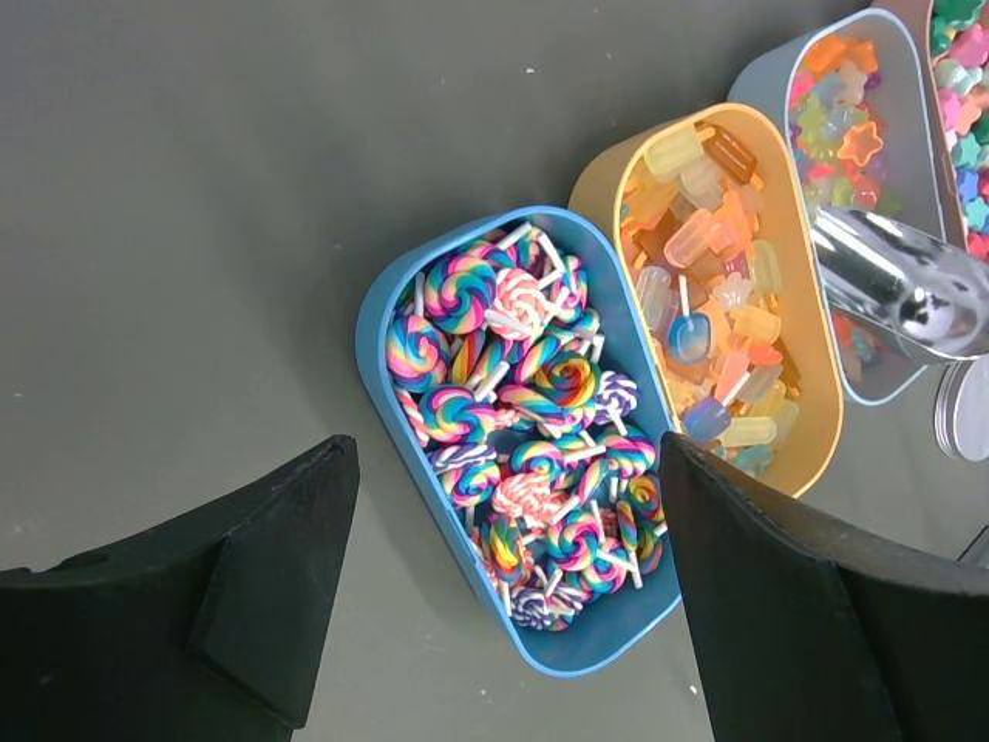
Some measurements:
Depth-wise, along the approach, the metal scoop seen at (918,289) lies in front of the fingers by 5.6 inches.
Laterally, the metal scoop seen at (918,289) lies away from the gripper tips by 8.1 inches right.
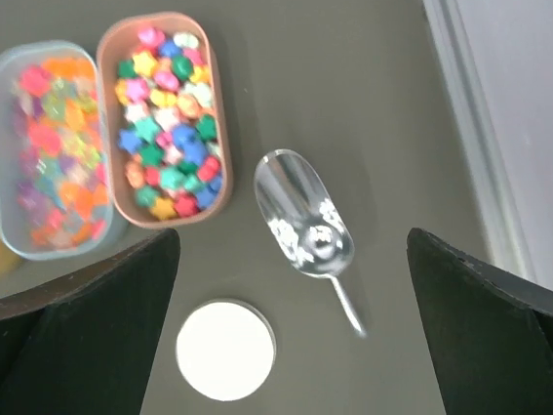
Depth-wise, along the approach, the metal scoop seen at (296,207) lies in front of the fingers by 4.8 inches.
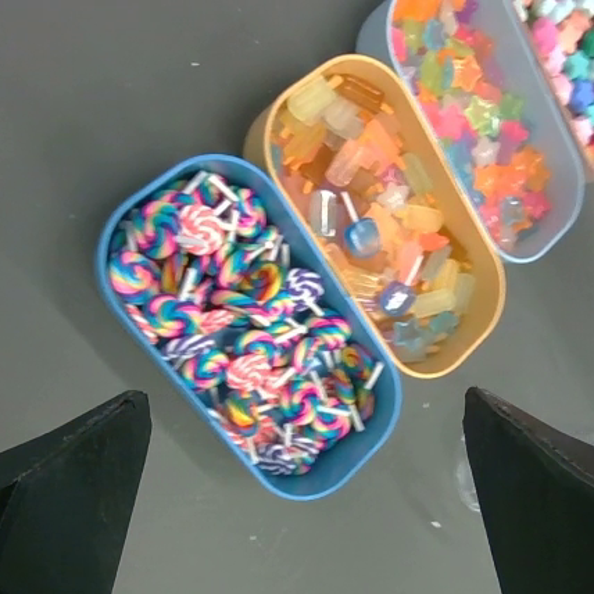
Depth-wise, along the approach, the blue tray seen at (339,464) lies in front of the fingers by 2.6 inches.
